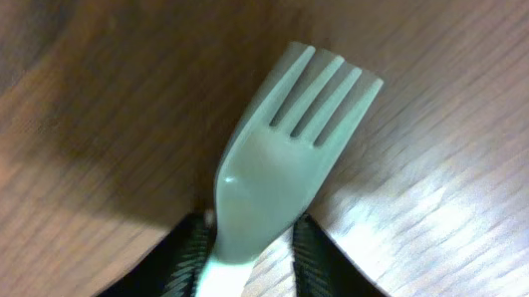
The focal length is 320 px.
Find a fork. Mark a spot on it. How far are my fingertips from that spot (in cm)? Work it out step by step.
Where the fingertips would meet: at (247, 238), depth ≈ 9.5 cm
Fork: at (316, 95), depth ≈ 8.0 cm
Ahead = object depth − fingertip depth = 8.0 − 9.5 = -1.5 cm
Right of the fingertips ≈ 1.7 cm
Down from the fingertips ≈ -4.1 cm
Straight-line distance = √(ahead² + right² + down²) = √((-1.5)² + 1.7² + (-4.1)²) = 4.7 cm
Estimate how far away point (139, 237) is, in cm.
10.3
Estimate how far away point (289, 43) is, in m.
0.08
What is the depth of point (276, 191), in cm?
8.7
